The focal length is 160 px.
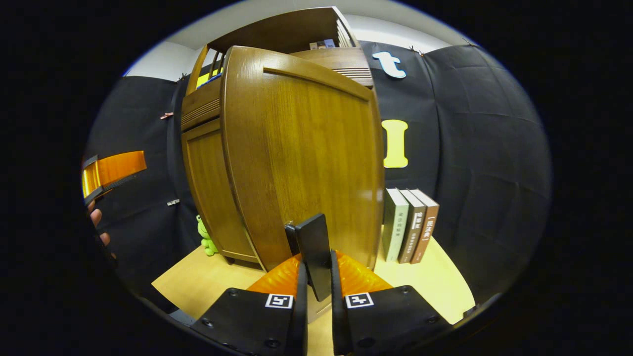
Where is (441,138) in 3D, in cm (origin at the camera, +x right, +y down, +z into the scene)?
(81.4, -32.6, 76.8)

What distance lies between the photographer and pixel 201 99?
30.3 centimetres

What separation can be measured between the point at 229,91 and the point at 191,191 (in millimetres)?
472

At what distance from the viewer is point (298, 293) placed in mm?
70

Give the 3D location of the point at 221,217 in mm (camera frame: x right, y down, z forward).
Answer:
(-293, 125, 409)

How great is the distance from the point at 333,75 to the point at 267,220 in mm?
209

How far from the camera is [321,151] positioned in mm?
174

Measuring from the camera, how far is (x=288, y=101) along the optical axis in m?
0.131

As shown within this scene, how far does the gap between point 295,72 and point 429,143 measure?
1005 mm

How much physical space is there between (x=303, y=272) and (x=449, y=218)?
1.085 meters

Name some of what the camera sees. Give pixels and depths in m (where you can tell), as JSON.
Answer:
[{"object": "green toy", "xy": [205, 237], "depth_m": 0.552}, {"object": "yellow tabletop", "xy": [435, 277]}]

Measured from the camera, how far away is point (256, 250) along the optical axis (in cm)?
10.7

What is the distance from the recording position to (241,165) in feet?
0.317

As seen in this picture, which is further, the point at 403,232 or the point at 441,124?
the point at 441,124

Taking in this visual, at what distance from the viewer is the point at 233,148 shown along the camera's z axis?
9.0 cm

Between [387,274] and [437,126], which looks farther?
[437,126]

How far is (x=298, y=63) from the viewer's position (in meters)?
0.123
